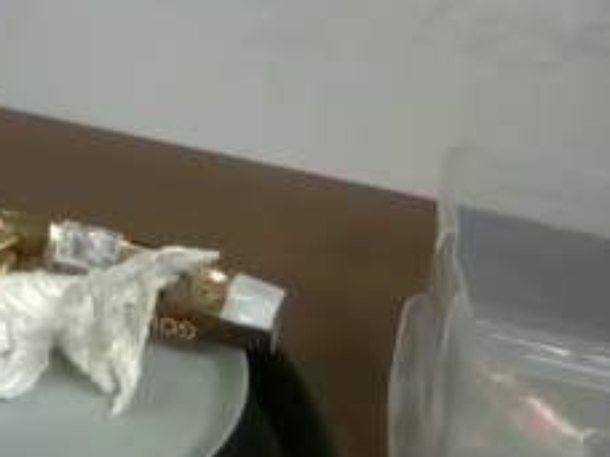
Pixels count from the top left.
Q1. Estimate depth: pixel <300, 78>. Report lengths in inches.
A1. Roughly 23.9 inches from the viewpoint.

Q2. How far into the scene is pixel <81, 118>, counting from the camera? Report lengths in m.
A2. 0.644 metres from the camera.

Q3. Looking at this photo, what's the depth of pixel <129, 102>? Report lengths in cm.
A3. The camera is 63.3 centimetres from pixel <129, 102>.

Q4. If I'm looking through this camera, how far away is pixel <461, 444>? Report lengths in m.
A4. Close to 0.305 metres.

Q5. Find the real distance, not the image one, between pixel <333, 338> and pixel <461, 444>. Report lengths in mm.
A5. They're about 159 millimetres apart.

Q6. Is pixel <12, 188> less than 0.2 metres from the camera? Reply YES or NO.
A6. NO

